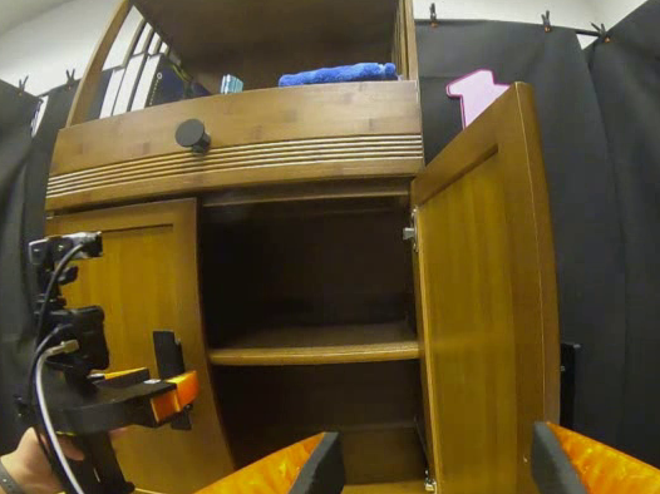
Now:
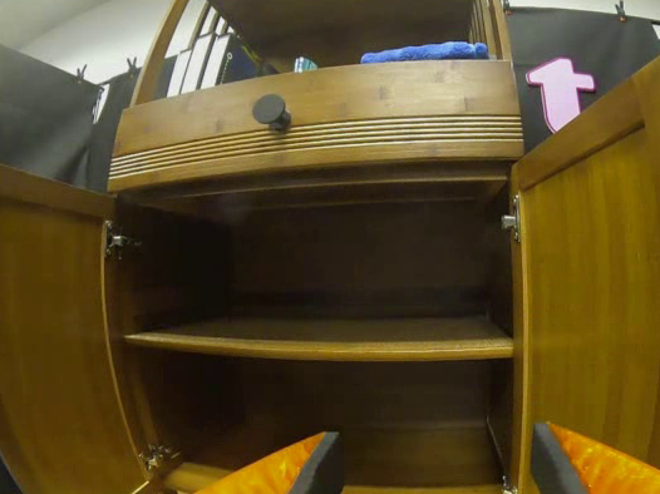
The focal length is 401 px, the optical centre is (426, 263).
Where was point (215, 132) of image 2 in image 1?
[142, 153]
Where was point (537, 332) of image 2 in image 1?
[434, 335]
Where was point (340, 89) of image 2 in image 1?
[256, 112]
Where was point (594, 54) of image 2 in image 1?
[516, 65]
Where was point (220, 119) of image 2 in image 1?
[146, 142]
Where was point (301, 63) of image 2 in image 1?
[228, 82]
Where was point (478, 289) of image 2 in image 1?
[402, 295]
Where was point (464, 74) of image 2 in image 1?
[371, 95]
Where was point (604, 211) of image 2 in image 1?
[473, 225]
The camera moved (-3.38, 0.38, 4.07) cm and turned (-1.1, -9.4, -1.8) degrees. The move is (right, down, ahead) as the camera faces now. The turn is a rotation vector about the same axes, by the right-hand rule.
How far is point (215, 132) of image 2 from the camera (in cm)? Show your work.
Match in image 1: (142, 153)
Lens distortion: too large to triangulate
Estimated depth ≈ 44.6 cm
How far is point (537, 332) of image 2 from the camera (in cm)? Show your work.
Match in image 1: (434, 335)
Lens distortion: too large to triangulate
Estimated depth ≈ 39.5 cm
